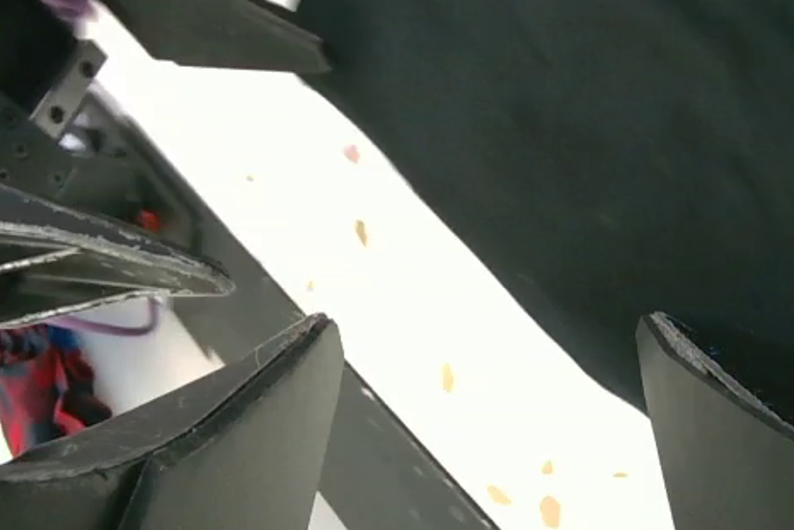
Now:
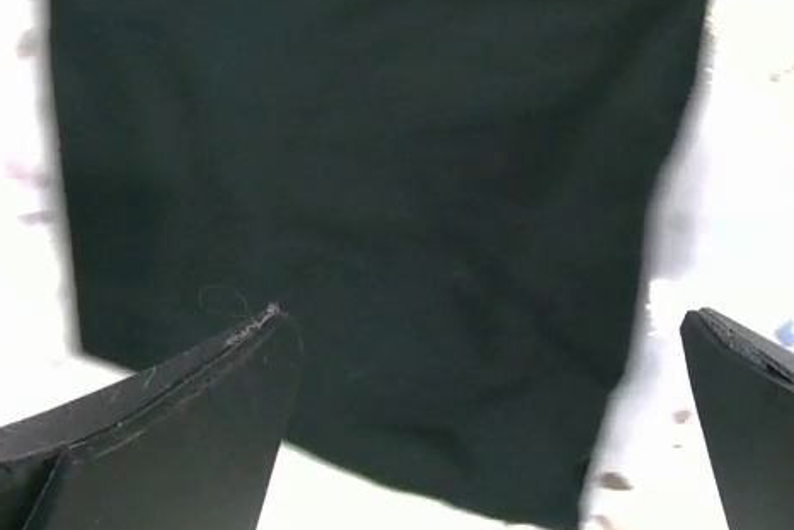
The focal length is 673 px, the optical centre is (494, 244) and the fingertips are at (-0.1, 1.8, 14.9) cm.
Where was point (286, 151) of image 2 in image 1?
out of view
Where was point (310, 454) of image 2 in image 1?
[513, 298]
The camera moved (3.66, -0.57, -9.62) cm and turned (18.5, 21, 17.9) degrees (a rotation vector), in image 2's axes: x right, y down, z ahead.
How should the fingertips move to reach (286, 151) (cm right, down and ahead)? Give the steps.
In image 1: out of view, so can't triangulate
Depth by eye ≈ 26.3 cm
Right of the camera = (x − centre x) × depth / focal length = (286 − 494) × 26.3 / 673 = -8.1 cm
Down from the camera = (y − centre y) × depth / focal length = (151 − 244) × 26.3 / 673 = -3.6 cm
Offset = (right, down, depth) − fingertips = (-8.1, -3.6, 26.3) − (-0.1, 1.8, 14.9) = (-8.0, -5.4, 11.4) cm
Would closing now pinch that exact spot? no
